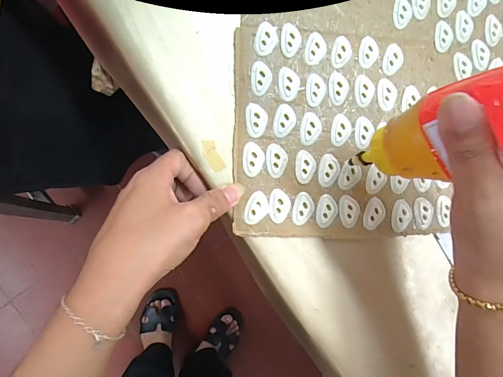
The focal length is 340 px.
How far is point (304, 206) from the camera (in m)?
0.267
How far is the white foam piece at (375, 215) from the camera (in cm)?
27.7
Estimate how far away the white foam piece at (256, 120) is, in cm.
26.5
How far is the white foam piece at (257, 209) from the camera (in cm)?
26.5
